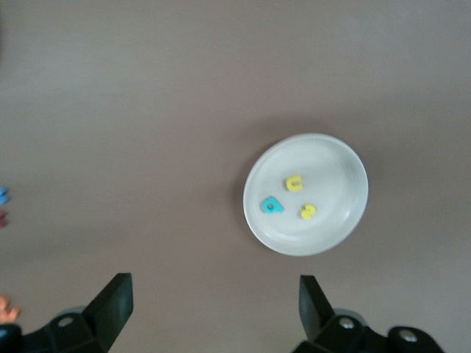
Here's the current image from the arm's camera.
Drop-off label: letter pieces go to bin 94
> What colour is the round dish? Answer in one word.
White
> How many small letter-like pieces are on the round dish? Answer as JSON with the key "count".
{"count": 3}
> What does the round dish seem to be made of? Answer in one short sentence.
It seems to be made of smooth ceramic or hard plastic.
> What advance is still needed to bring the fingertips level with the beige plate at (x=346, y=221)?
301 mm
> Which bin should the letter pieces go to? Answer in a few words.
Bin 94
